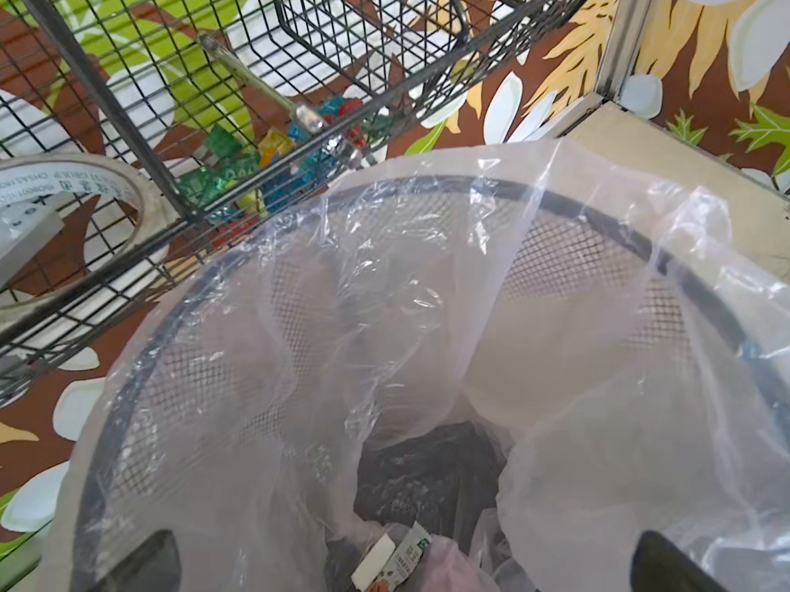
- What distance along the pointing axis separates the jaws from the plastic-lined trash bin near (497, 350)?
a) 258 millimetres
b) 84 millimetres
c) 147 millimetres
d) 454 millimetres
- c
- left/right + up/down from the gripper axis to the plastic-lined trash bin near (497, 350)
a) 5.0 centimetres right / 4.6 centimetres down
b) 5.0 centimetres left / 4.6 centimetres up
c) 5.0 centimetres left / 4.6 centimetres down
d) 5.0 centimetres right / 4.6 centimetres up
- a
